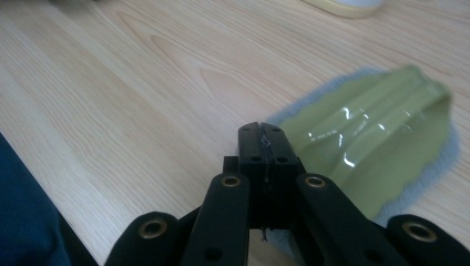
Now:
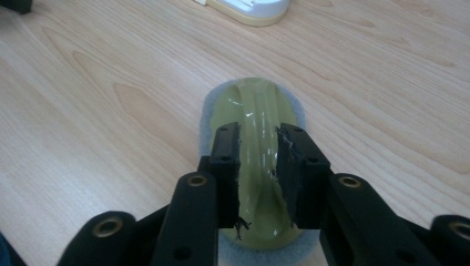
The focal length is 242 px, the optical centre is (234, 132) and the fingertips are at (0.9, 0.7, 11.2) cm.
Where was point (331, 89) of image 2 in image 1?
[456, 84]
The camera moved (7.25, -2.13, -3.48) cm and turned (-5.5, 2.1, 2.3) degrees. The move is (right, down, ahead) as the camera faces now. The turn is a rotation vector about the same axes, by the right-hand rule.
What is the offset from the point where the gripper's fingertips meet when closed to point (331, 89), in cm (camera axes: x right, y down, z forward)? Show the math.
Match in image 1: (456, 84)
Lens distortion: small
Corrected for the turn = (456, 84) rotated by (5.5, -2.1, -2.3) degrees = (443, 53)
Parallax in x = 443 - 331 = 112 px
Pixels from centre = 443 - 234 = 209 px
Depth = (focal length * move right - pixels from centre * move ahead) / parallax = (242 * 7.25 - 209 * (-3.48)) / 112 = (1754.5 - (-727.32)) / 112 = 2481.82 / 112 = 22.2 cm
Right of the camera ≈ 9.0 cm
Down from the camera ≈ -4.0 cm
Offset = (right, down, depth) - fingertips = (9.0, -4.0, 22.2) - (0.9, 0.7, 11.2) = (8.1, -4.7, 11.0) cm
Between the fingers? no
